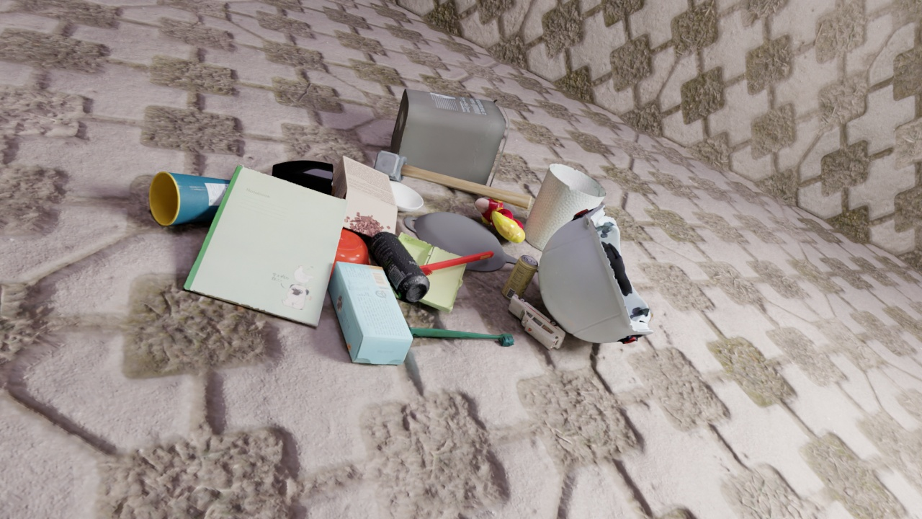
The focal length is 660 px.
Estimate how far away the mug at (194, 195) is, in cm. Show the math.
Endpoints: (148, 197), (223, 197)
True size ~ 11.2 cm
Size in pixels = 223 - 148 = 75 px
Depth = focal length * true size / size in pixels = 660 * 11.2 / 75 = 98.6 cm
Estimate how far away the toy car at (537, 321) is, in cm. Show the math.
Endpoints: (509, 302), (562, 344)
True size ~ 11.3 cm
Size in pixels = sqrt((562 - 509)**2 + (344 - 302)**2) = 68 px
Depth = focal length * true size / size in pixels = 660 * 11.3 / 68 = 109.7 cm
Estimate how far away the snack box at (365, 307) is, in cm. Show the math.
Endpoints: (353, 263), (387, 365)
True size ~ 15.3 cm
Size in pixels = sqrt((387 - 353)**2 + (365 - 263)**2) = 108 px
Depth = focal length * true size / size in pixels = 660 * 15.3 / 108 = 93.5 cm
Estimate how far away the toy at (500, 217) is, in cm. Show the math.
Endpoints: (479, 198), (520, 242)
True size ~ 12.6 cm
Size in pixels = sqrt((520 - 479)**2 + (242 - 198)**2) = 60 px
Depth = focal length * true size / size in pixels = 660 * 12.6 / 60 = 138.6 cm
